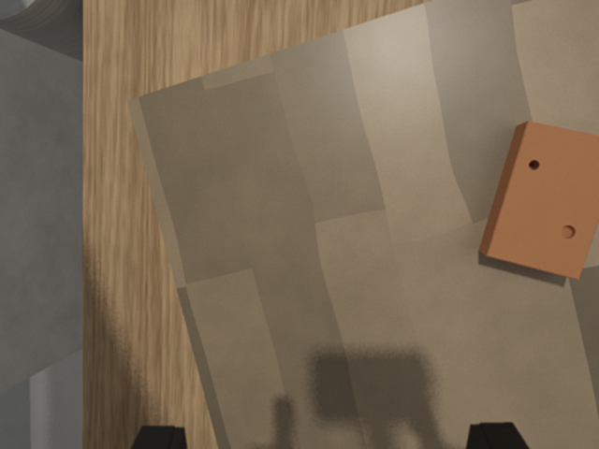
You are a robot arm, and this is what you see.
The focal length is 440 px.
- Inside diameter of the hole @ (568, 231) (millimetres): 6 mm
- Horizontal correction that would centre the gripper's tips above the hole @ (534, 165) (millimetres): 100 mm
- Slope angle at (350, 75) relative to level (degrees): 0 degrees
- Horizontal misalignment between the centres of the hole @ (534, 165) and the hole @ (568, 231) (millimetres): 34 mm
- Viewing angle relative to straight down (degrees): 12 degrees
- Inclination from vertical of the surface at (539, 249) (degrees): 90 degrees
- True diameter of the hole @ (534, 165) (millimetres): 5 mm
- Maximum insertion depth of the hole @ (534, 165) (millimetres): 8 mm
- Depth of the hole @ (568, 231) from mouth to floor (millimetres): 3 mm
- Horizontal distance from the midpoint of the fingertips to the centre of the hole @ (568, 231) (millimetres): 99 mm
